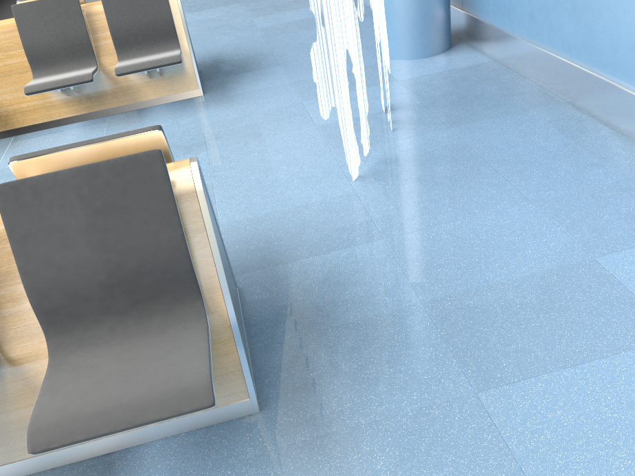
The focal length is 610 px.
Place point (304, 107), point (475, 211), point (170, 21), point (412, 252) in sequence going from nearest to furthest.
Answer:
point (412, 252) < point (475, 211) < point (304, 107) < point (170, 21)

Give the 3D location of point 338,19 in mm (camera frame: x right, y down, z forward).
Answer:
(100, -1048, 2910)

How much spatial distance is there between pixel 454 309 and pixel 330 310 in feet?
1.59

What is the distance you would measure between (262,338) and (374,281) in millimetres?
534

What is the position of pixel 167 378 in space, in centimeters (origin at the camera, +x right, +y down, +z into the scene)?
(-41, 39, 168)

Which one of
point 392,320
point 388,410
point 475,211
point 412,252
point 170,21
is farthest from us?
point 170,21

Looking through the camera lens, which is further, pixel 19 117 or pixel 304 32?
pixel 304 32

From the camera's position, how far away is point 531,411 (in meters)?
1.91

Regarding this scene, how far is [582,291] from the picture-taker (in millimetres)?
2335

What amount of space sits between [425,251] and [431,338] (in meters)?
0.55

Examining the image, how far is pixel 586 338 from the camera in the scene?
2.13 m

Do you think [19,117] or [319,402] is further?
[19,117]

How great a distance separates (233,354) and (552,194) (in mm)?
1782

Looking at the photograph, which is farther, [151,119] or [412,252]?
[151,119]

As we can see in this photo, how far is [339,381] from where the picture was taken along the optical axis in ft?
6.99

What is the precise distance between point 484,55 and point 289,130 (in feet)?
5.84

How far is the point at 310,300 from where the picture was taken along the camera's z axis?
8.29 feet

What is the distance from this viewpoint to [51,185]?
1.76 m

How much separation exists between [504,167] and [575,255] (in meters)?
0.83

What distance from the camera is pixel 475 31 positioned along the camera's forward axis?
482cm

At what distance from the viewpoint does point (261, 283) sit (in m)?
2.68

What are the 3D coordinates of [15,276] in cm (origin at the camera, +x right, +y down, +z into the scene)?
(-92, 12, 186)

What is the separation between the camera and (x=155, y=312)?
1909 millimetres
